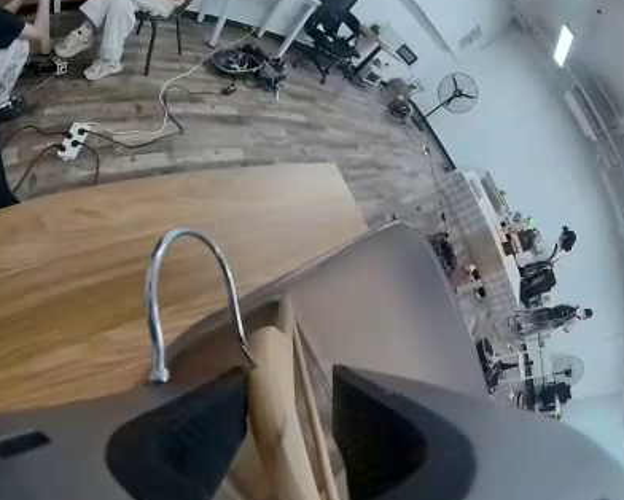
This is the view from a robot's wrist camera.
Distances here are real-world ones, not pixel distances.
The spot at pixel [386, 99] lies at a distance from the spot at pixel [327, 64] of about 1.567m.
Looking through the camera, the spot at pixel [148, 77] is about 1.172m away.
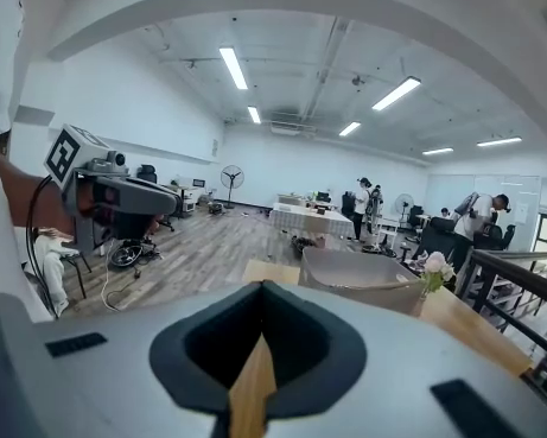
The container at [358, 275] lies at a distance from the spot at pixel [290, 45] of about 3.205m.
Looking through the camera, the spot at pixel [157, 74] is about 2.118m away.
